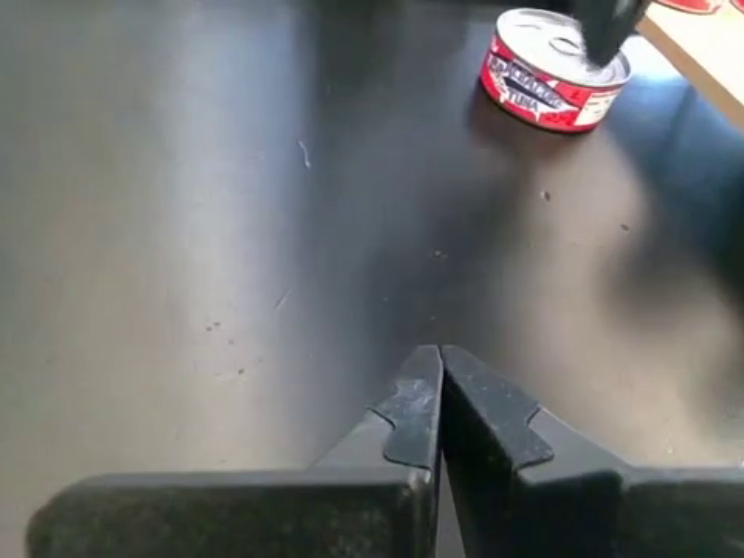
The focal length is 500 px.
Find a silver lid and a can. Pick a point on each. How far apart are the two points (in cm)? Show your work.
Silver lid: at (537, 31), depth ≈ 30.9 cm
Can: at (544, 84), depth ≈ 28.6 cm
Offset across the image ≈ 4.2 cm
Depth offset = 30.9 − 28.6 = 2.3 cm
Total distance = √(offset across the image² + depth offset²) = √(4.2² + 2.3²) = 4.8 cm
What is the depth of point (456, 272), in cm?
21.4
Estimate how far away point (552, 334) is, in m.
0.204
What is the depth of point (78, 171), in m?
0.206
